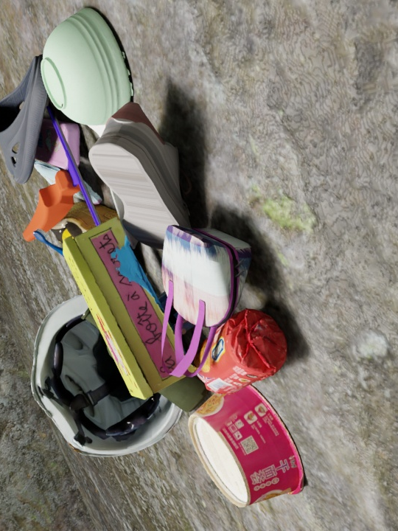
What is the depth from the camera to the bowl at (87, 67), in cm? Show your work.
Opposite edges: (59, 23), (110, 116)
Actual size parallel to the image plane ≈ 13.6 cm
Apparent size = √((110 − 59)² + (116 − 23)²) = 106 px
Focal length ≈ 680 px
Distance from the camera = focal length × actual size / apparent size = 680 × 13.6 / 106 = 87.2 cm
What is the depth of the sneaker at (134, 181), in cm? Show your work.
Opposite edges: (122, 106), (189, 227)
Actual size parallel to the image plane ≈ 16.6 cm
Apparent size = √((189 − 122)² + (227 − 106)²) = 138 px
Distance from the camera = focal length × actual size / apparent size = 680 × 16.6 / 138 = 81.8 cm
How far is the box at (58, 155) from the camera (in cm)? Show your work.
Opposite edges: (47, 118), (75, 201)
Actual size parallel to the image plane ≈ 15.0 cm
Apparent size = √((75 − 47)² + (201 − 118)²) = 88 px
Distance from the camera = focal length × actual size / apparent size = 680 × 15.0 / 88 = 115.9 cm
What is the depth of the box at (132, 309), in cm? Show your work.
Opposite edges: (90, 229), (167, 394)
Actual size parallel to the image plane ≈ 23.5 cm
Apparent size = √((167 − 90)² + (394 − 229)²) = 182 px
Distance from the camera = focal length × actual size / apparent size = 680 × 23.5 / 182 = 87.8 cm
